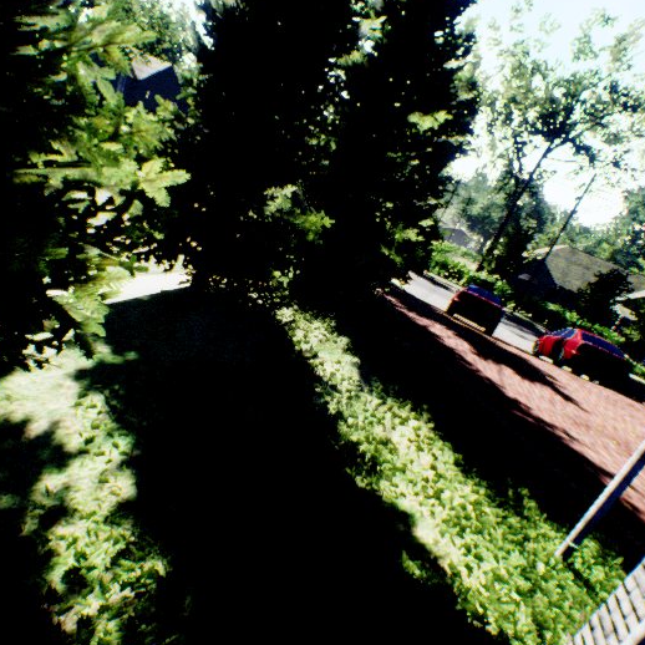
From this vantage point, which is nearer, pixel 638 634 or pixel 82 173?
pixel 638 634

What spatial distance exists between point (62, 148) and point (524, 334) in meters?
29.0

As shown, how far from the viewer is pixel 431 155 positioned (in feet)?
53.6

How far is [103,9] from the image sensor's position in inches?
122

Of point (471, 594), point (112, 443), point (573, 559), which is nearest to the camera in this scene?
point (471, 594)

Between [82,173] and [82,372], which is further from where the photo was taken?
[82,372]

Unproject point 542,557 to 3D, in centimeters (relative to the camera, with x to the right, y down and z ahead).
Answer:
(229, 244, 444)

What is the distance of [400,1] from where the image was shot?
398 inches

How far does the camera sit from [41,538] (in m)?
3.09

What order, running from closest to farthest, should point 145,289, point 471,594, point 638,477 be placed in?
point 471,594
point 638,477
point 145,289

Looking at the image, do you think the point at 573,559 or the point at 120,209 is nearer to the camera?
the point at 120,209

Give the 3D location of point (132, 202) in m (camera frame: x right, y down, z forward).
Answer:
(-1.71, -1.09, 3.45)

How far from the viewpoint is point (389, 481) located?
505 centimetres

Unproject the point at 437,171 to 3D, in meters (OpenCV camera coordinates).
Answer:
(6.21, -8.29, 21.48)

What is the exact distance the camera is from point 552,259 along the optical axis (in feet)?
151

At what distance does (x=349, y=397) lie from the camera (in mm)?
6471

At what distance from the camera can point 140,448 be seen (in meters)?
4.15

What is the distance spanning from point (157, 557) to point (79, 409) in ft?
6.61

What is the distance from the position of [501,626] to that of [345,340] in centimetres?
551

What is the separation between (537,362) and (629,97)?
91.7 ft

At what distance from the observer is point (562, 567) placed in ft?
14.5

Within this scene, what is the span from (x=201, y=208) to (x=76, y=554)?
5583 mm

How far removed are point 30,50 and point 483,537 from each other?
624 centimetres
